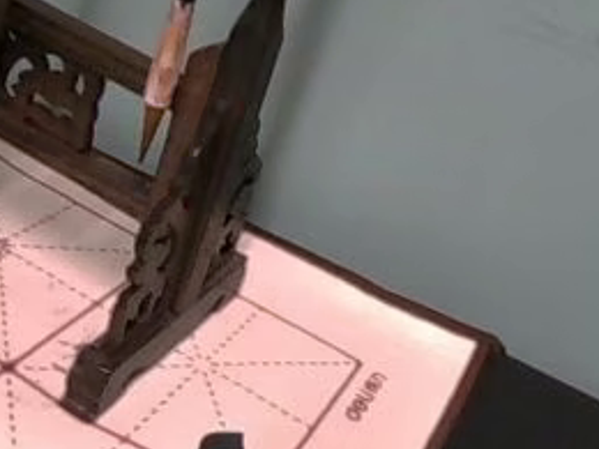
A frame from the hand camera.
Question: Is the point at column 484, row 58 located more distant from the camera compared to the point at column 252, row 74? (yes/no)
Answer: yes

Question: Does the point at column 220, row 77 sit beyond the 540mm mark from the camera? (yes/no)
Answer: no

Question: Depth of the point at column 289, row 17 from the viewer? Tell me briefly.
Answer: Looks like 418mm.

Question: Report the depth value at the point at column 590, row 130. Tell me briefly.
Answer: Maybe 383mm.

Question: Distance between the point at column 590, row 130 and the point at column 484, row 58 please
Tell me briefly.
Answer: It's about 56mm.

Question: is the point at column 298, row 293 further away than 940mm from cam
(yes/no)
Answer: no

Question: The point at column 468, row 367 is less than 200mm from camera, true? (yes/no)
Answer: no

